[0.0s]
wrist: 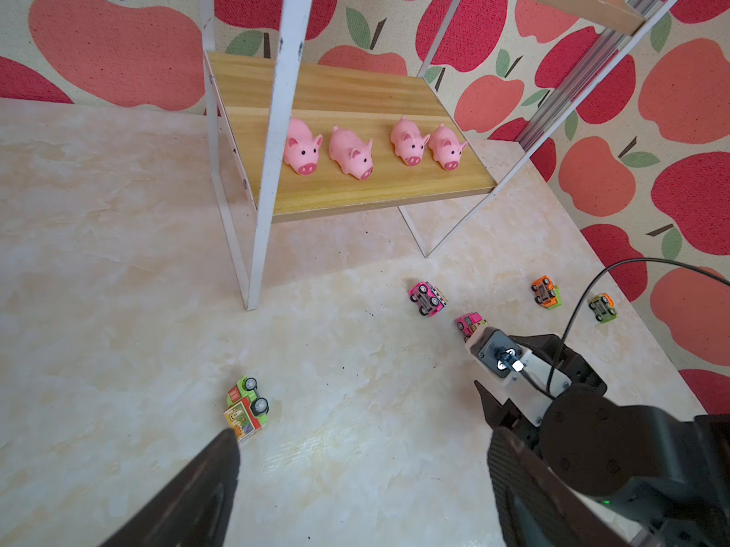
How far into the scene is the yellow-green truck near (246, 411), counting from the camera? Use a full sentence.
As far as I can tell, the yellow-green truck near (246, 411) is 29.0 cm from the camera.
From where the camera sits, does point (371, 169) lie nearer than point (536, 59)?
yes
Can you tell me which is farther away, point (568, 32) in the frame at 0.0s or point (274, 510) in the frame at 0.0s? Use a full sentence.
In terms of distance to the camera, between point (568, 32) in the frame at 0.0s and point (274, 510) in the frame at 0.0s the larger belongs to point (568, 32) in the frame at 0.0s.
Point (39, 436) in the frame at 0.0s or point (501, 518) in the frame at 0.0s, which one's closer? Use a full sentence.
Of point (501, 518) in the frame at 0.0s and point (39, 436) in the frame at 0.0s, nearest the camera position is point (501, 518) in the frame at 0.0s.
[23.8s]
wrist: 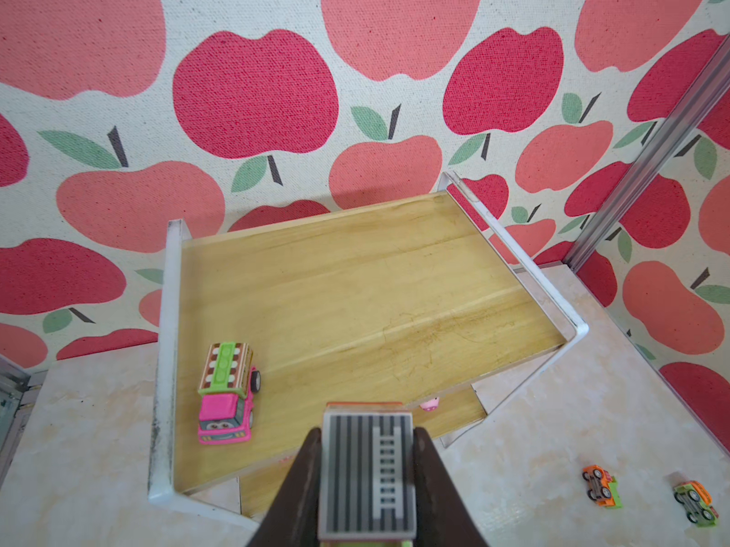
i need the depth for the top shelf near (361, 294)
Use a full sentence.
The top shelf near (361, 294) appears at a camera distance of 26.3 cm.
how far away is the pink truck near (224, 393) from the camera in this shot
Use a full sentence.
Relative to the camera, the pink truck near (224, 393) sits at a depth of 17.8 cm.
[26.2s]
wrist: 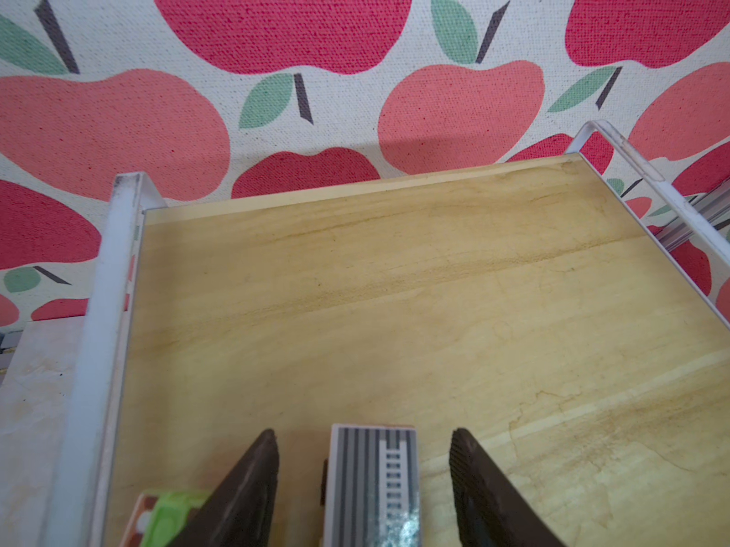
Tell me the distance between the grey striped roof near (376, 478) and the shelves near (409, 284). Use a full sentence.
In the real scene, the grey striped roof near (376, 478) and the shelves near (409, 284) are separated by 9.0 cm, point to point.
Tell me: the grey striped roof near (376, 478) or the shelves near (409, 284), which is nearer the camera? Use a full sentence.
Weighing the grey striped roof near (376, 478) against the shelves near (409, 284) for camera distance, the nearer is the grey striped roof.
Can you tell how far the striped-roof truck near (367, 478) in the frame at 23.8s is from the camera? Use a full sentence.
The striped-roof truck near (367, 478) in the frame at 23.8s has a depth from the camera of 8.3 cm.
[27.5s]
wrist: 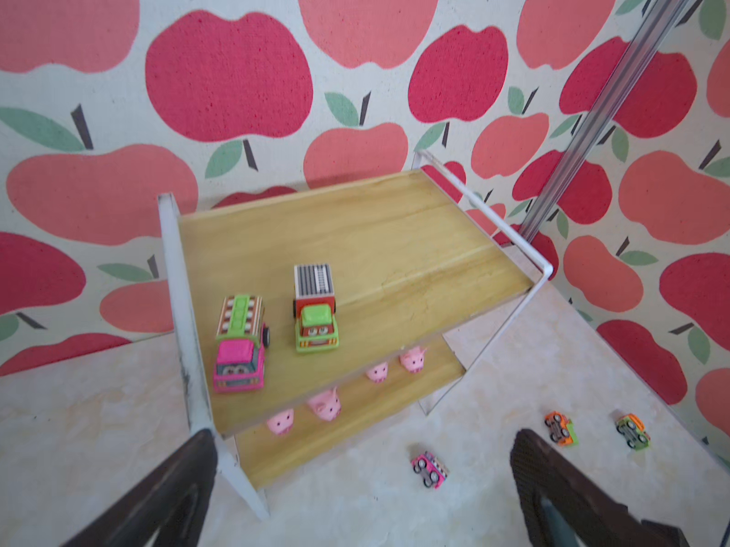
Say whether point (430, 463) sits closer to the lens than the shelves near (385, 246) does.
no
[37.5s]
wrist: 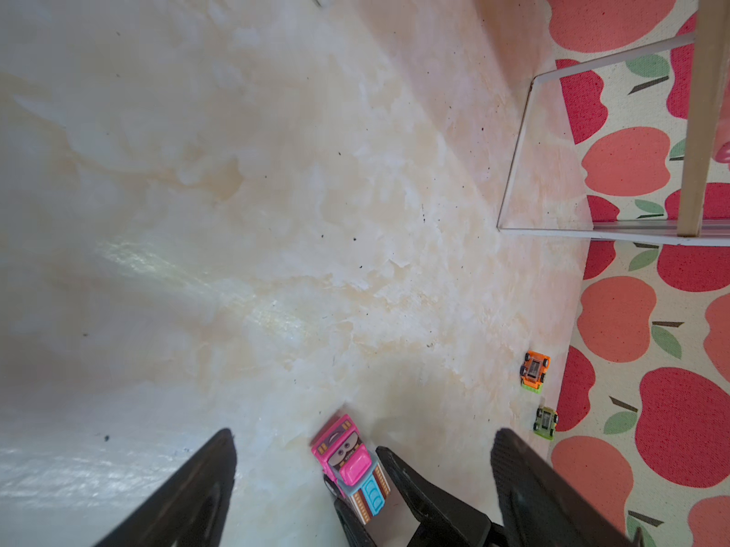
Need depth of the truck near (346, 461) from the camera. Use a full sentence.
Along the camera's viewing axis, the truck near (346, 461) is 18.9 cm out.
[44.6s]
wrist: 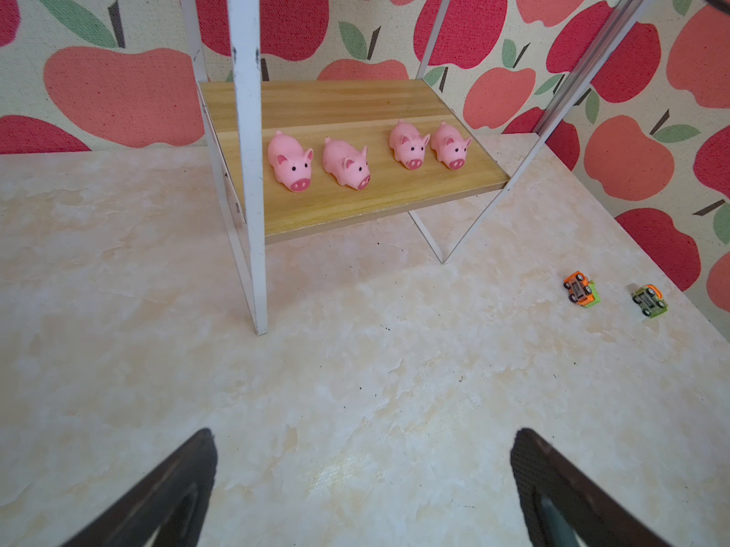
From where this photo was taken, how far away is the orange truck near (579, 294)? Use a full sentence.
Along the camera's viewing axis, the orange truck near (579, 294) is 48.8 cm out.
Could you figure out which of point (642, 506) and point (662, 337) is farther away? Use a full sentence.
For point (642, 506) versus point (662, 337), the deeper object is point (662, 337).
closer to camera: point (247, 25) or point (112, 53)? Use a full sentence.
Measured from the camera, the closer of point (247, 25) and point (112, 53) is point (247, 25).
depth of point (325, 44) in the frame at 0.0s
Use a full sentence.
Seen from the camera, point (325, 44) in the frame at 0.0s lies at a depth of 47.6 cm.
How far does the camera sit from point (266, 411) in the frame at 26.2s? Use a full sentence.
The range from the camera to point (266, 411) in the frame at 26.2s is 12.3 cm.
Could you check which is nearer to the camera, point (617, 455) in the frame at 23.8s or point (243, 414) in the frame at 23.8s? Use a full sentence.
Between point (243, 414) in the frame at 23.8s and point (617, 455) in the frame at 23.8s, the nearer to the camera turns out to be point (243, 414) in the frame at 23.8s.
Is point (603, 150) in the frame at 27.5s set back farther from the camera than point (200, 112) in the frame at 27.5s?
yes
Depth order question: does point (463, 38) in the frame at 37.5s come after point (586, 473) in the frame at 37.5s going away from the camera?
no
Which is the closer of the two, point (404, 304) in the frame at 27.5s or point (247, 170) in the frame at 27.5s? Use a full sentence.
Between point (404, 304) in the frame at 27.5s and point (247, 170) in the frame at 27.5s, the one more in the foreground is point (404, 304) in the frame at 27.5s.
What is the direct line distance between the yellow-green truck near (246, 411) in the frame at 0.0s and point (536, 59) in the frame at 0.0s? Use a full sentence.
The actual distance between the yellow-green truck near (246, 411) in the frame at 0.0s and point (536, 59) in the frame at 0.0s is close to 82.0 cm.
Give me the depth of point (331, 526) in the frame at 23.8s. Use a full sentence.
Relative to the camera, point (331, 526) in the frame at 23.8s sits at a depth of 7.9 cm.
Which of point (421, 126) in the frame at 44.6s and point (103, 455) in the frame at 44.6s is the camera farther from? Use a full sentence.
Comparing point (421, 126) in the frame at 44.6s with point (103, 455) in the frame at 44.6s, the object at greater depth is point (421, 126) in the frame at 44.6s.
